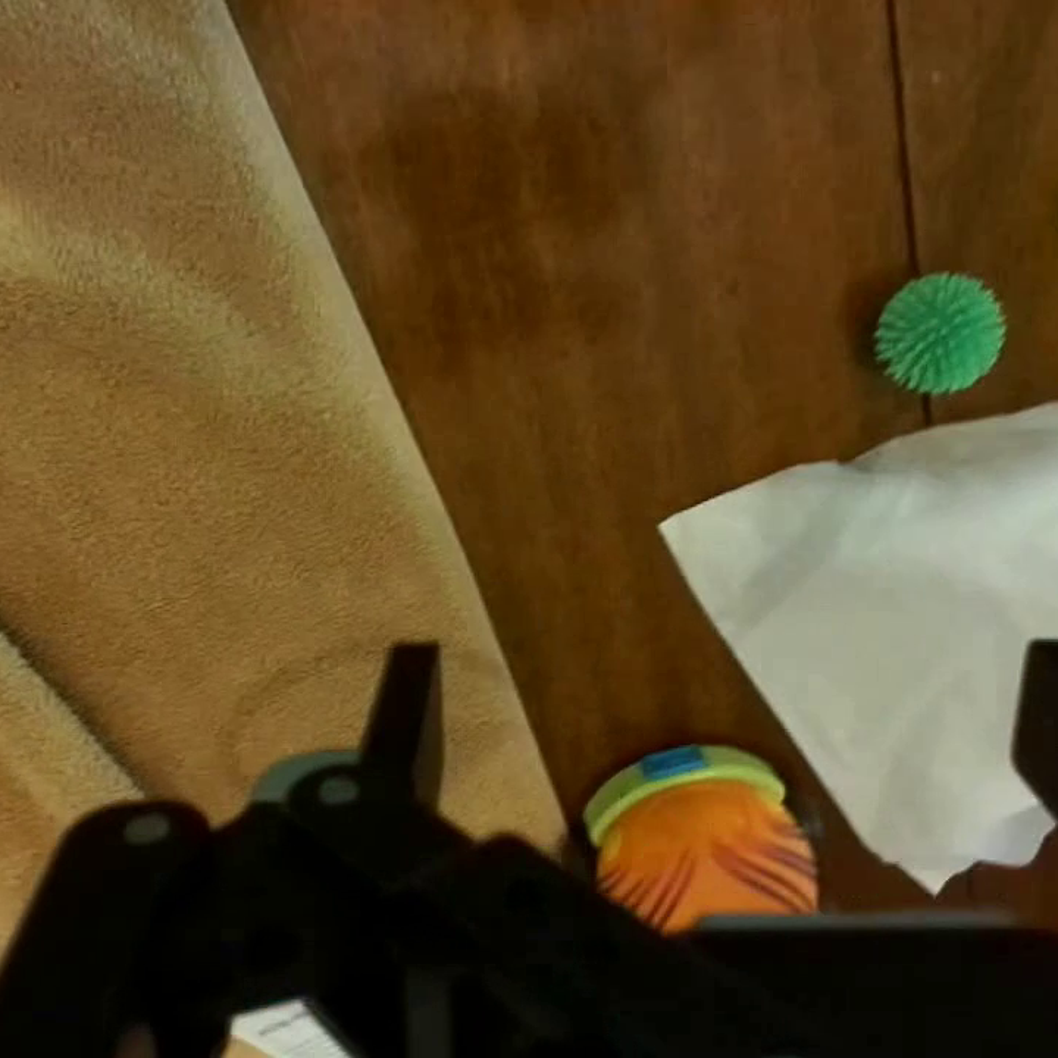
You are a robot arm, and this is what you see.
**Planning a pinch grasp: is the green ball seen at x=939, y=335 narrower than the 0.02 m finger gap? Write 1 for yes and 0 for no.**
0

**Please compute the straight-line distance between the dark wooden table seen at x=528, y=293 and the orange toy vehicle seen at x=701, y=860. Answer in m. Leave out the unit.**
0.198

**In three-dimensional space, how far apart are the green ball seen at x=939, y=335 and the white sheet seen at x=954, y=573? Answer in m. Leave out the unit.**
0.086

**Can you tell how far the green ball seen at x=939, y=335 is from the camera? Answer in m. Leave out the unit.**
0.343

